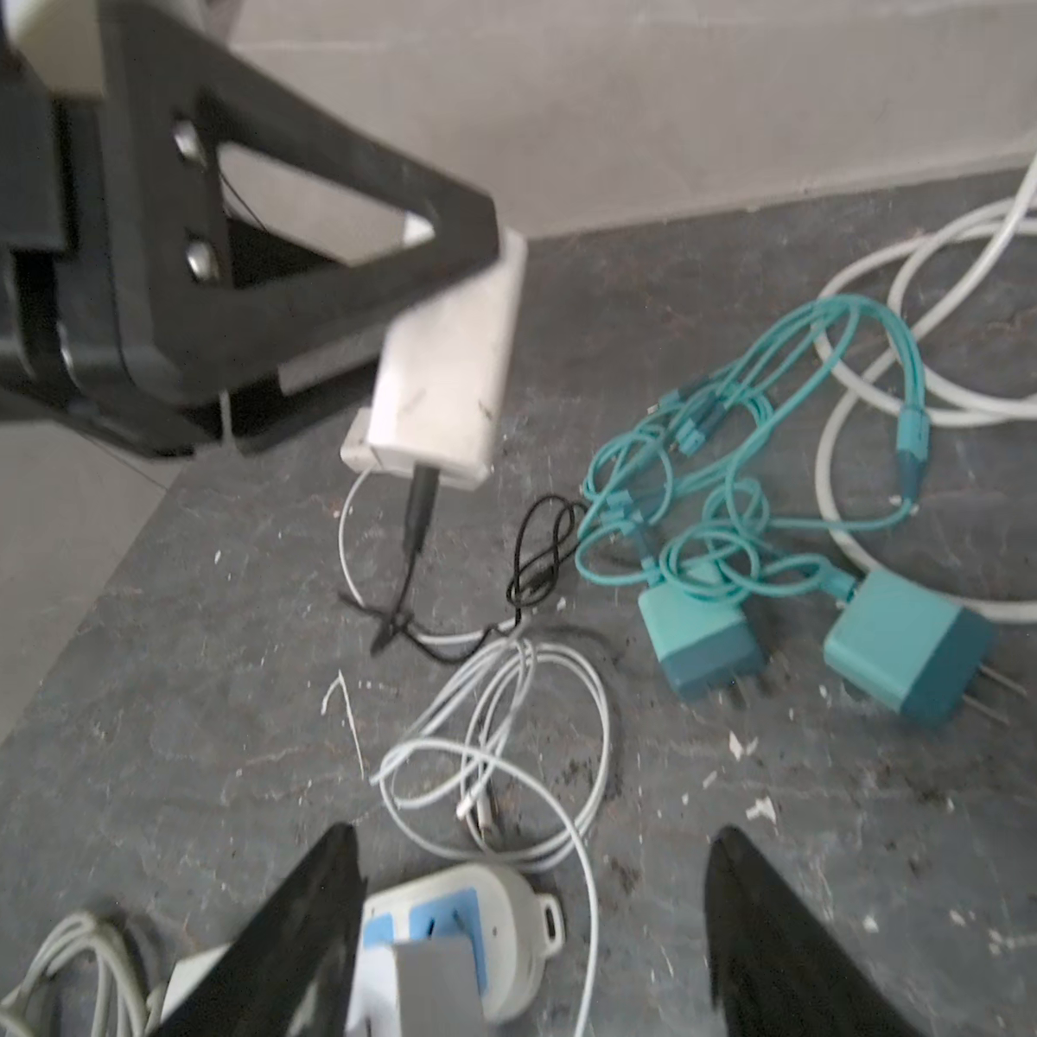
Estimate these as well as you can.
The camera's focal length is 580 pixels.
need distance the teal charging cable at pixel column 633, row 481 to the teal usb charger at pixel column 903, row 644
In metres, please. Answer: 0.157 m.
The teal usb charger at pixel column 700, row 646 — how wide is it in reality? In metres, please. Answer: 0.041 m.
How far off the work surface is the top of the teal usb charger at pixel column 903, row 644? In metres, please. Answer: 0.028 m.
